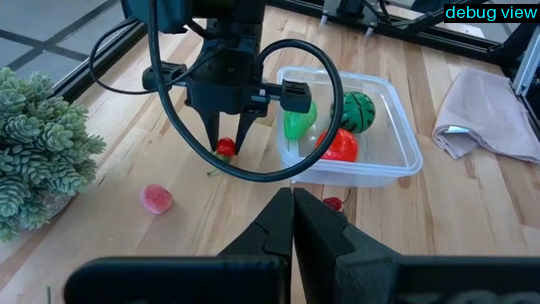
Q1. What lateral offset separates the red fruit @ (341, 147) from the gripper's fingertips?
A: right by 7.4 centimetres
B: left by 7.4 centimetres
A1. A

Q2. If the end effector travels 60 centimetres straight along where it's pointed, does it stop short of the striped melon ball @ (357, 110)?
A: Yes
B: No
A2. B

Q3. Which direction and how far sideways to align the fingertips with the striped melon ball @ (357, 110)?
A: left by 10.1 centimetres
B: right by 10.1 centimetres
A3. B

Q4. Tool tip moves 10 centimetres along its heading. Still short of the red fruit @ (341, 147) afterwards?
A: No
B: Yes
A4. B

